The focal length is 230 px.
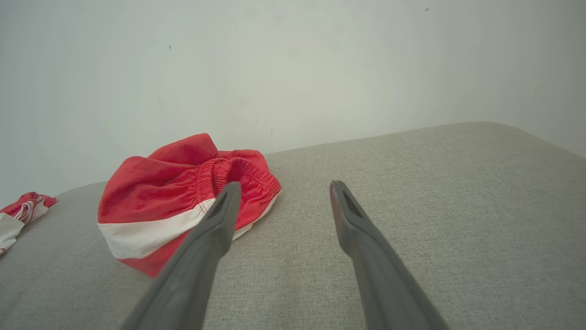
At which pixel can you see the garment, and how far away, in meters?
(174, 192), 0.240 meters

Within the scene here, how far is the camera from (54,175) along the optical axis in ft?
2.369

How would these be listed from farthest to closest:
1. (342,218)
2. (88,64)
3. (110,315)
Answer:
1. (88,64)
2. (110,315)
3. (342,218)

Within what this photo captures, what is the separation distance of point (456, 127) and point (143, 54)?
711mm

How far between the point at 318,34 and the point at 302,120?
0.655 ft

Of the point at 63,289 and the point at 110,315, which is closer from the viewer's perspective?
the point at 110,315

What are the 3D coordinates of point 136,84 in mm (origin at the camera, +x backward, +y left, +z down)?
(-568, 401, -205)

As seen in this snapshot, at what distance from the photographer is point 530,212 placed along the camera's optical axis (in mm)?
209

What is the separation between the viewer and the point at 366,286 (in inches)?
2.69

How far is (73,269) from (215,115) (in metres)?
0.424

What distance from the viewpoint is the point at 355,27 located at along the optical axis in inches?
19.08

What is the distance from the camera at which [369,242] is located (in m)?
0.076

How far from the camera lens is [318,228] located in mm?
242

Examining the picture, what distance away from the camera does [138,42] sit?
1.720 feet

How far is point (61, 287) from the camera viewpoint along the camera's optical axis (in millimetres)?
238

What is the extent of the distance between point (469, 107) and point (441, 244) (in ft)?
1.641

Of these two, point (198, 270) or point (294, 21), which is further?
point (294, 21)

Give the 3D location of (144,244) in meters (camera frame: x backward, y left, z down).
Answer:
(-0.197, 0.132, 0.071)
